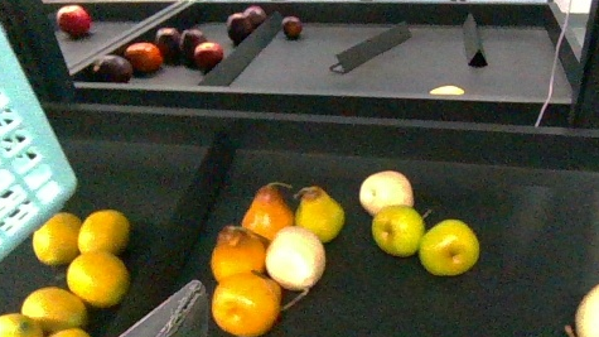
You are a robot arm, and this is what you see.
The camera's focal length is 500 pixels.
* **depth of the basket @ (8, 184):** 368 millimeters
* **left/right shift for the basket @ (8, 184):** left by 278 millimeters
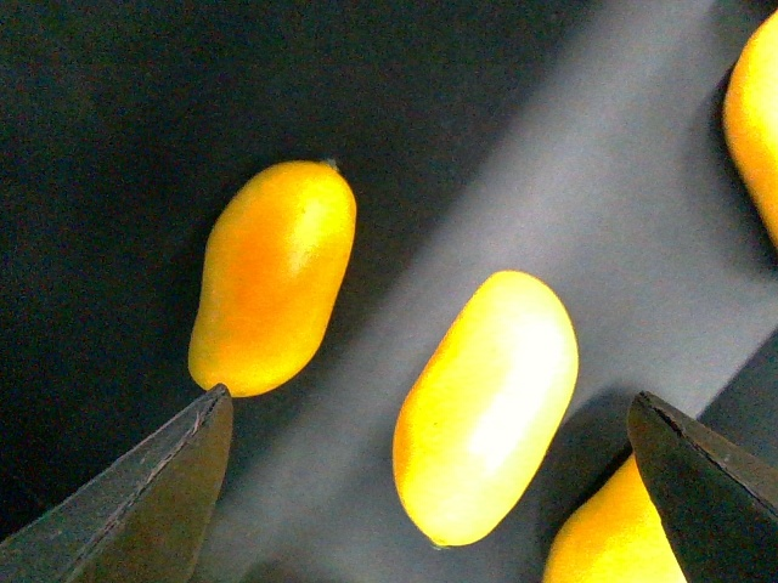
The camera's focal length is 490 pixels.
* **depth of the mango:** 186 millimeters
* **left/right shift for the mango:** right by 29 millimeters
